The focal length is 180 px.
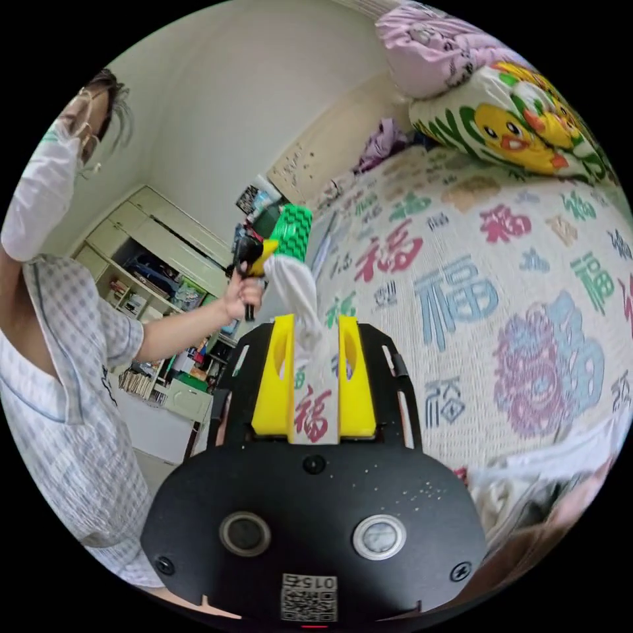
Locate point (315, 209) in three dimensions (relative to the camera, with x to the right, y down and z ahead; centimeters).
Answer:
(-2.0, -84.0, 124.9)

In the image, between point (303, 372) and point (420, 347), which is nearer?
point (420, 347)

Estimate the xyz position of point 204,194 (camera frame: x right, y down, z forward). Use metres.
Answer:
(-1.463, -1.639, 1.802)

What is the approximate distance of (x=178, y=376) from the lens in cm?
179.7

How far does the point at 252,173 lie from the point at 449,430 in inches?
91.67

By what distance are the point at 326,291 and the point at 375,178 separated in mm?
838

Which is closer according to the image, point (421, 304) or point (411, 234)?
point (421, 304)

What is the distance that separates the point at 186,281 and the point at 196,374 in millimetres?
1200

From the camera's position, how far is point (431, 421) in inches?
7.60

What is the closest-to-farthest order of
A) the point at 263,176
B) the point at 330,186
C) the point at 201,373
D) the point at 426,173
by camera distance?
the point at 426,173 < the point at 330,186 < the point at 263,176 < the point at 201,373

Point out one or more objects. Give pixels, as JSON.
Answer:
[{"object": "white long sleeve", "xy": [300, 297]}]

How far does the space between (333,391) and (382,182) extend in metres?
0.974

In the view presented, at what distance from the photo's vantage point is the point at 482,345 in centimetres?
19.0

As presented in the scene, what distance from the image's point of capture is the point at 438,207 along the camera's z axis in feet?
1.265

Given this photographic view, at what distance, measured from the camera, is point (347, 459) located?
0.045 m

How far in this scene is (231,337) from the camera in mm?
2070

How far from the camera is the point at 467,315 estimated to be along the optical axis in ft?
0.732

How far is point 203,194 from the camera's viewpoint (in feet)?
5.914
